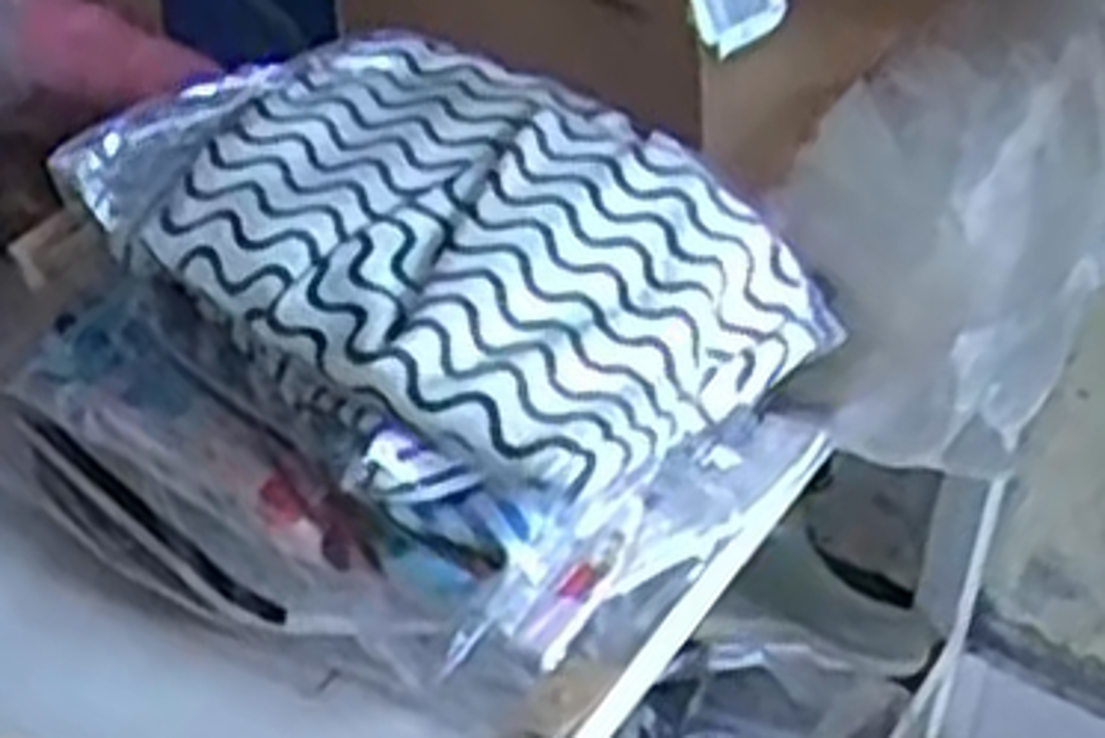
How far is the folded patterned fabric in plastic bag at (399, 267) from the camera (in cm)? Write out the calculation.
Edges: (55, 158), (834, 333)
True span ≈ 29.6 cm
Span in pixels = √((834 - 55)² + (333 - 158)²) = 798 px
Focal length ≈ 1860 px
Distance from the camera = focal length · true span / span in pixels = 1860 · 29.6 / 798 = 69.0 cm
